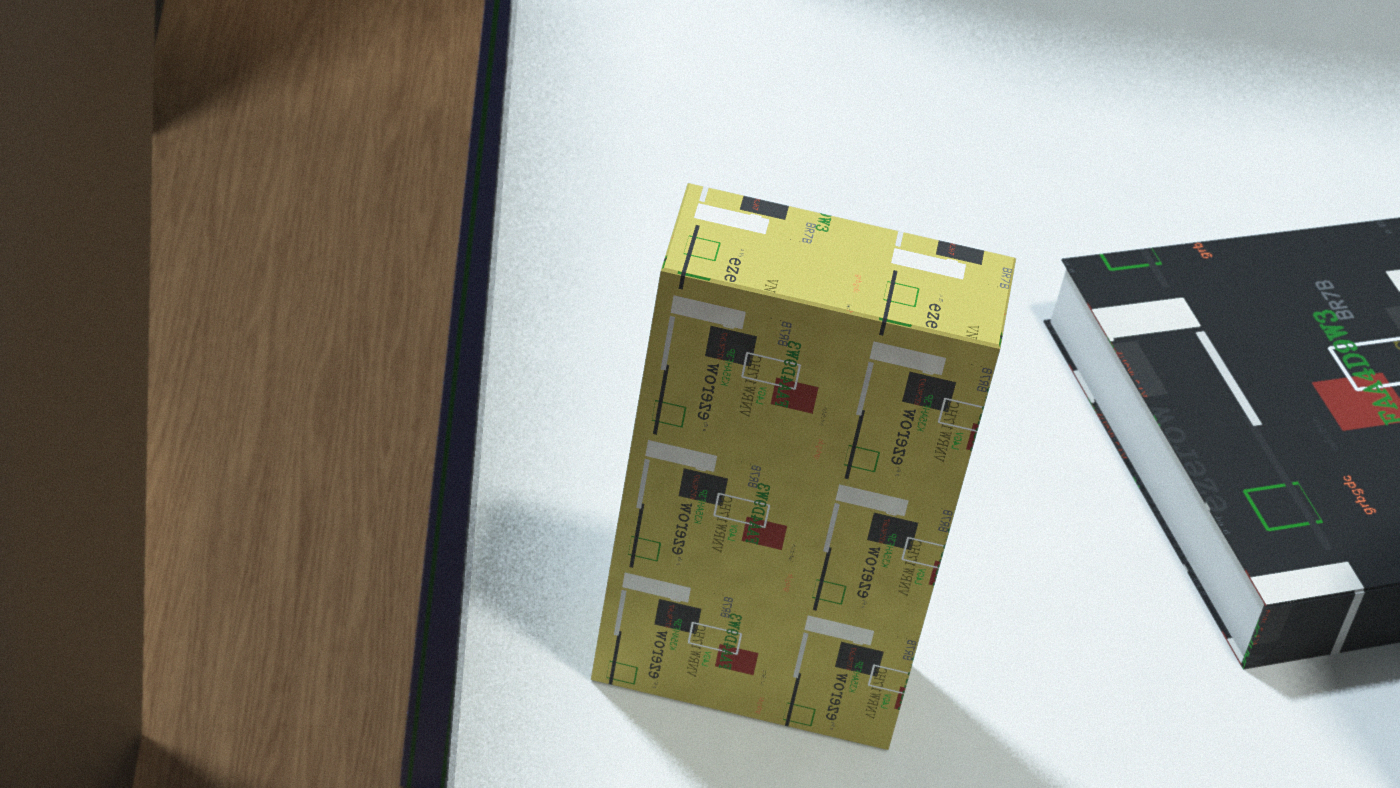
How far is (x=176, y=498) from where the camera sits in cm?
181.0

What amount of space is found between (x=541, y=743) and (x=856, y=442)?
0.486 feet

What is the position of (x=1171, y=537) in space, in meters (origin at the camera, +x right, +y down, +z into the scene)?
(0.159, 0.049, 1.036)

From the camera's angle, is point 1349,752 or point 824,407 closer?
point 824,407

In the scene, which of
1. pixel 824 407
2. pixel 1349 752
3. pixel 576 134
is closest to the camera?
pixel 824 407

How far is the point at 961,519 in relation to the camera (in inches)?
40.55

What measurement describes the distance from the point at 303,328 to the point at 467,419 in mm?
469

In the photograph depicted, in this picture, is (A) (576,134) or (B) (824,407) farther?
(A) (576,134)

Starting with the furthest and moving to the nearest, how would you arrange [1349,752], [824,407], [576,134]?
[576,134]
[1349,752]
[824,407]

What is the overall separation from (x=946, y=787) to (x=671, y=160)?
302 mm

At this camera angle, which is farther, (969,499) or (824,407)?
(969,499)

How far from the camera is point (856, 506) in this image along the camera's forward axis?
2.899ft

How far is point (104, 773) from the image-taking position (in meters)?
1.477

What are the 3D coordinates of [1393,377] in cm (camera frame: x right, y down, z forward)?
(24.1, -0.6, 106.5)

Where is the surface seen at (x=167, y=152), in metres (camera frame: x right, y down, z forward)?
(-0.353, -0.160, 2.033)

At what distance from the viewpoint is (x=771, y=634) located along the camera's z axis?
3.039ft

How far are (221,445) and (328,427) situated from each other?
67 millimetres

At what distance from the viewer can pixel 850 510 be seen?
88.5 centimetres

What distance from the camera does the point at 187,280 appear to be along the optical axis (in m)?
1.947

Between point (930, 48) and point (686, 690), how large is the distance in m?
0.366

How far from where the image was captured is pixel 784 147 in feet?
3.808

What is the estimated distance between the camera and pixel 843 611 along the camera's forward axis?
91.4 cm

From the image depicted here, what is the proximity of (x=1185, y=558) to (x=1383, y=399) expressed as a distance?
94mm
